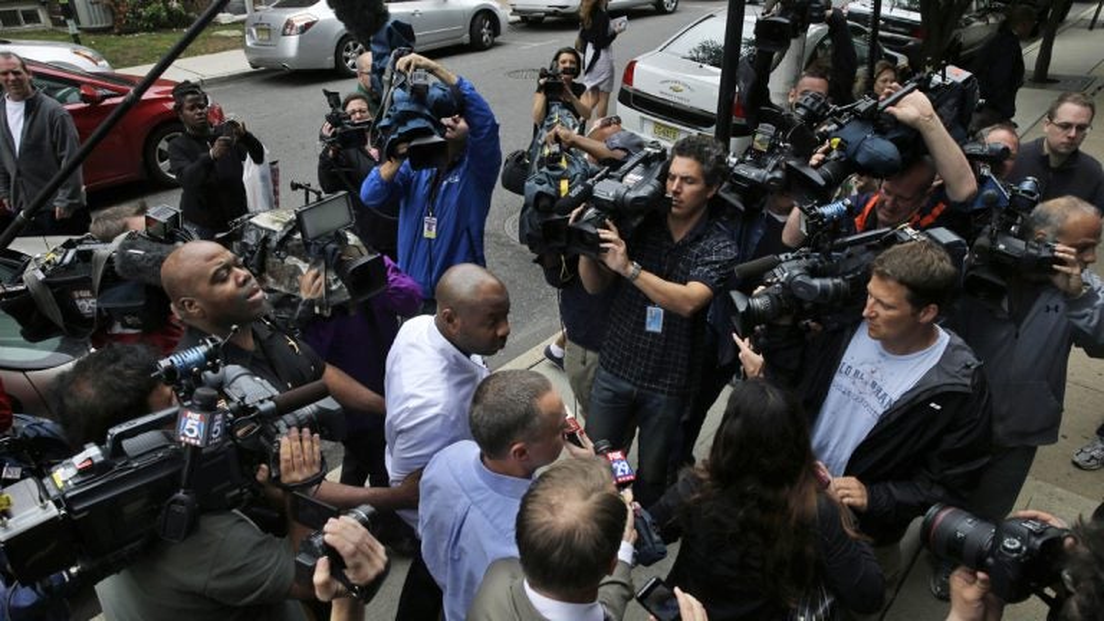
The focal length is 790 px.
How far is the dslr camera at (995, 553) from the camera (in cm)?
191.2
